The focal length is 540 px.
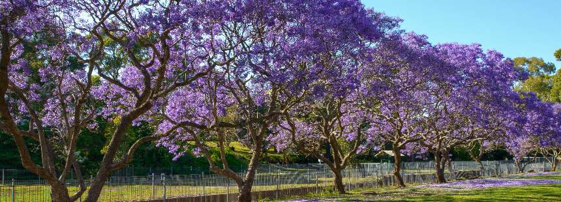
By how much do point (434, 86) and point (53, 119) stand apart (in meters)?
14.8

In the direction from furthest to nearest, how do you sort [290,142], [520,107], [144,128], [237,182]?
[144,128]
[520,107]
[290,142]
[237,182]

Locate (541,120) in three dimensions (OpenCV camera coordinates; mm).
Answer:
(13783, 1050, 28344)

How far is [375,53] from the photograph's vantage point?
17.4 m

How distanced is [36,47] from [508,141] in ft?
82.2

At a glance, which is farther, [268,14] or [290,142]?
[290,142]

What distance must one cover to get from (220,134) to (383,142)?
586 inches

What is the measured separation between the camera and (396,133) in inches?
1069

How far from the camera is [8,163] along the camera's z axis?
32156 mm

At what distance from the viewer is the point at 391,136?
27734mm

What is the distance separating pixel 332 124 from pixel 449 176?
18665mm

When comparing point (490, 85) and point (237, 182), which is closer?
point (237, 182)

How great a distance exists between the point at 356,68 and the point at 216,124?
512cm

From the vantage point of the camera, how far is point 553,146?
142ft

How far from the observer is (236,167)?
34.7m

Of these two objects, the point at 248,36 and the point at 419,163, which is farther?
the point at 419,163

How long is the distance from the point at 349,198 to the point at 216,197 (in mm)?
4998

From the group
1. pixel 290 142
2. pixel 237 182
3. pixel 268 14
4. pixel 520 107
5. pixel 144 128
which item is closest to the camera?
pixel 268 14

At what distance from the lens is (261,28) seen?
13.5 m

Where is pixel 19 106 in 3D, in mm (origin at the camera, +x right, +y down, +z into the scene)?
(-7211, 153, 14828)

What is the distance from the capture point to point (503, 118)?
24.8 metres

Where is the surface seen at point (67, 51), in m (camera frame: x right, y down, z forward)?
(-5.03, -1.18, 12.68)

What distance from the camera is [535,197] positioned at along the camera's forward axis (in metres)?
19.8
